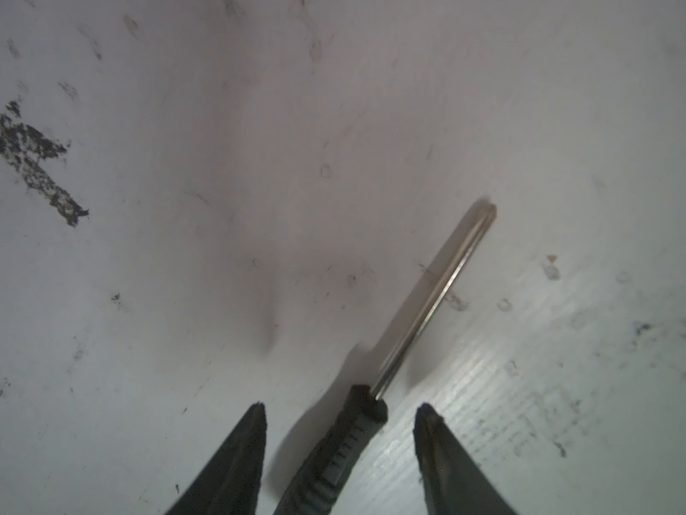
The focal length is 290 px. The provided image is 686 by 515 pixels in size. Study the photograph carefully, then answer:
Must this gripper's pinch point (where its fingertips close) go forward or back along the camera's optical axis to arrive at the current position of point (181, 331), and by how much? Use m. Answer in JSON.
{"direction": "forward", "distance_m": 0.022}

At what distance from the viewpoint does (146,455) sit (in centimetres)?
13.4

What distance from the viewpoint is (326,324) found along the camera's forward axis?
107 mm

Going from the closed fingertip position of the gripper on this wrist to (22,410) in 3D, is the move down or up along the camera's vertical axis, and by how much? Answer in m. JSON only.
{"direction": "down", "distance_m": 0.020}

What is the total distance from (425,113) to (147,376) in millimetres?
146

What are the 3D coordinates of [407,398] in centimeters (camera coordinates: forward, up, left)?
(10.9, -4.9, -2.4)

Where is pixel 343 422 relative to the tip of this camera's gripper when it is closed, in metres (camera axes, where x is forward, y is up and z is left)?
(0.007, -0.005, -0.002)

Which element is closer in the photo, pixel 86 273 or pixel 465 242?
pixel 465 242

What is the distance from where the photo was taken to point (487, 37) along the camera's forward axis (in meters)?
0.082

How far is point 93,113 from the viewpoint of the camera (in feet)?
0.339

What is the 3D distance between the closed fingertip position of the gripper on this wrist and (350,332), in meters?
0.027

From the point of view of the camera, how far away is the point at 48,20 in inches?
3.88

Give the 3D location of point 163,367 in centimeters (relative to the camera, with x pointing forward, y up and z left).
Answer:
(12.2, -4.3, 7.6)

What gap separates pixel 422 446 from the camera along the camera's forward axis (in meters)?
0.087

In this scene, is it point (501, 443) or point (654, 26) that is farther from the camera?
point (501, 443)

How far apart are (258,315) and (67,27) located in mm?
115

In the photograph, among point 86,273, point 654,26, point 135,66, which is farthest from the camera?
point 86,273

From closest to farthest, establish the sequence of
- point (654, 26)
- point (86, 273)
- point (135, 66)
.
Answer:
point (654, 26), point (135, 66), point (86, 273)

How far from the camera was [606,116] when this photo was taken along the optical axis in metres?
0.081

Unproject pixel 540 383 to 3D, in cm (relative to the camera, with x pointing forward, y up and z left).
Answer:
(10.0, -4.1, -6.8)

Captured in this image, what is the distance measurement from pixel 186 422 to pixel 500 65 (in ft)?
0.560

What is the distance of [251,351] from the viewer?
4.51 inches

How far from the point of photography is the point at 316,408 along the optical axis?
11.6 centimetres

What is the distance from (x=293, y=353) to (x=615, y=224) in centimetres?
11.3

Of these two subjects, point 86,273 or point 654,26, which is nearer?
point 654,26

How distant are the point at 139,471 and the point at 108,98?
5.99 inches
